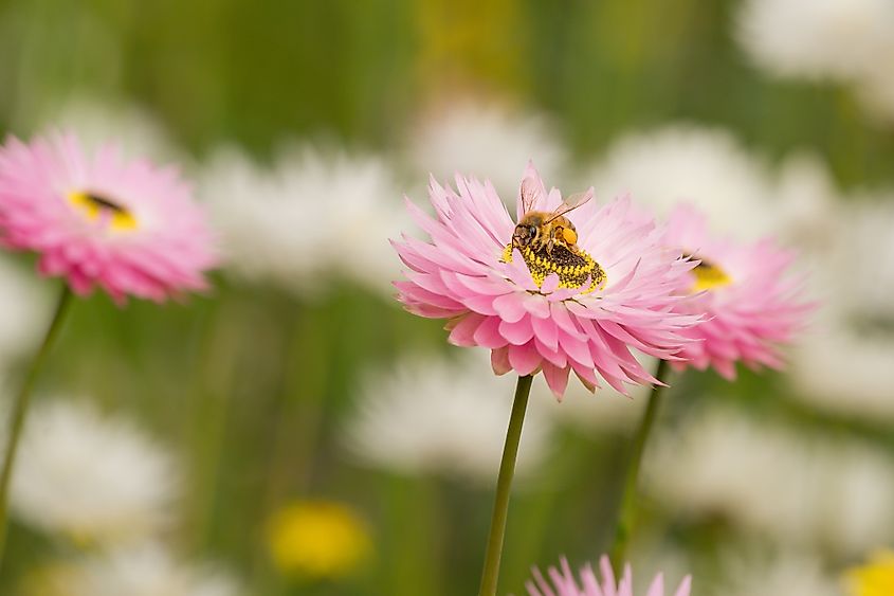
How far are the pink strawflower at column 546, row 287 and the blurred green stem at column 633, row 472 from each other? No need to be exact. 4 centimeters
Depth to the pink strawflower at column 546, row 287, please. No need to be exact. 28 centimeters
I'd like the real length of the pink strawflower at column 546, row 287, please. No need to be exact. 4 centimeters
